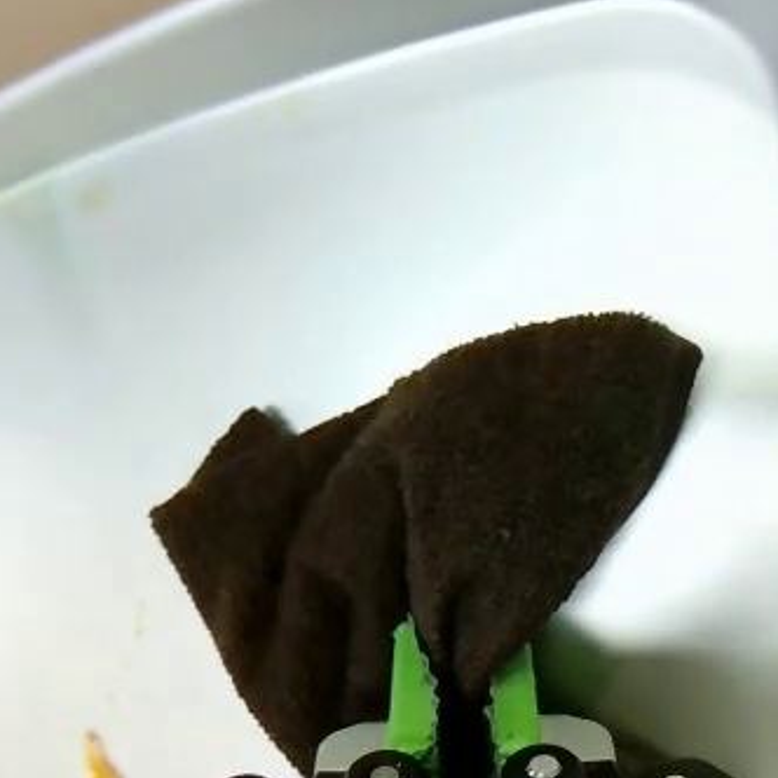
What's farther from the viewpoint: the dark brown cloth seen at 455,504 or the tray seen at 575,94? Of the dark brown cloth seen at 455,504 and the tray seen at 575,94, the one sitting further away is the tray.
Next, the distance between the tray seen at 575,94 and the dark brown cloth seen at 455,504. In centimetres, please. A straight line from the tray seen at 575,94 to the dark brown cloth seen at 455,504 would be 9.1 centimetres long.
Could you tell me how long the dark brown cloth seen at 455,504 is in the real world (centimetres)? A ruler laid along the dark brown cloth seen at 455,504 would read about 10.2 centimetres.
